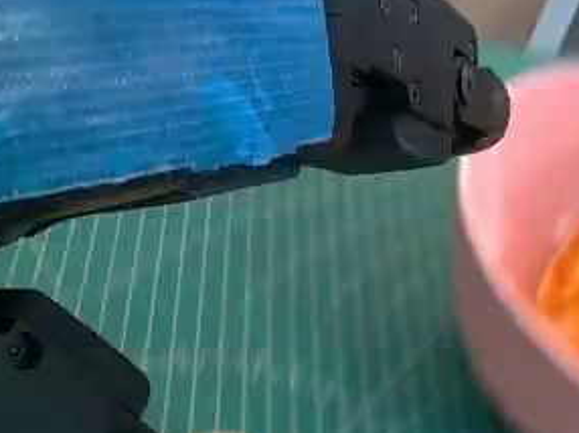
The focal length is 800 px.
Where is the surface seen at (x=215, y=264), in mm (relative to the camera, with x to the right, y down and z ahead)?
(-31, 21, 342)

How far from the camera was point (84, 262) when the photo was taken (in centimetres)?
33.2

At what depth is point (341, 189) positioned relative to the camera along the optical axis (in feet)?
1.27

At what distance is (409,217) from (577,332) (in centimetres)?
11.2

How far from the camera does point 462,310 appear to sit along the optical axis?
0.872 feet

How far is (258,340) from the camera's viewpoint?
316 millimetres

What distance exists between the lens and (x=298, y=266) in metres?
0.35

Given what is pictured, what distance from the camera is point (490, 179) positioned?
0.30 m

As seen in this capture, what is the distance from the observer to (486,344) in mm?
251

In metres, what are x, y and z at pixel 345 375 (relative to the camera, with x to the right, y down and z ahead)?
(0.022, 0.063, 0.310)

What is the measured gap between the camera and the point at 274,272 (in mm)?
343

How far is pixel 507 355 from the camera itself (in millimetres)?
239

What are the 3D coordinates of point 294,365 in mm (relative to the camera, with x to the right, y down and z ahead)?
(2, 59, 310)
